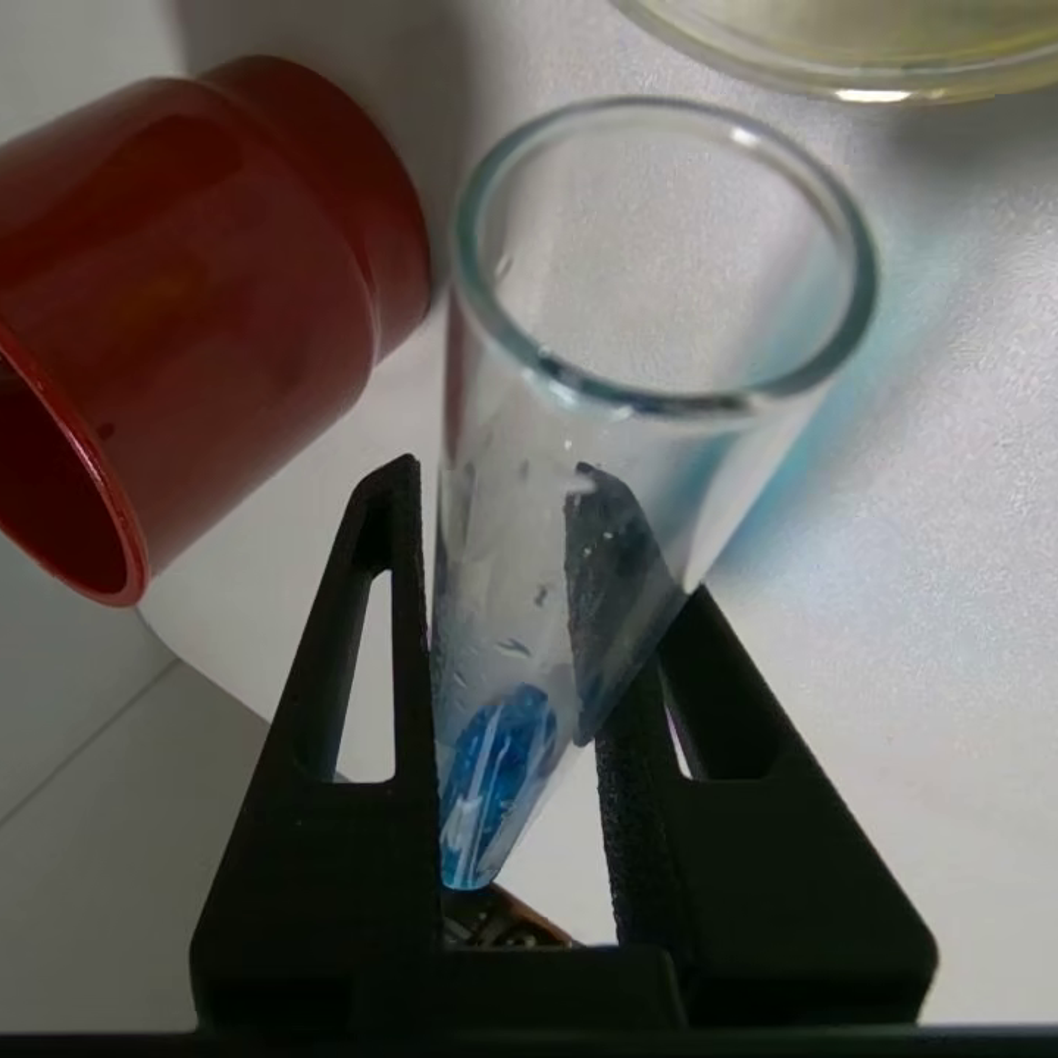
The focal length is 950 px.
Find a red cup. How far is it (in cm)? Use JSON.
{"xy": [172, 247], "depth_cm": 15.8}
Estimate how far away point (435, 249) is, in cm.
20.0
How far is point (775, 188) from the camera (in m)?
0.135
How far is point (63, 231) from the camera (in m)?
0.150
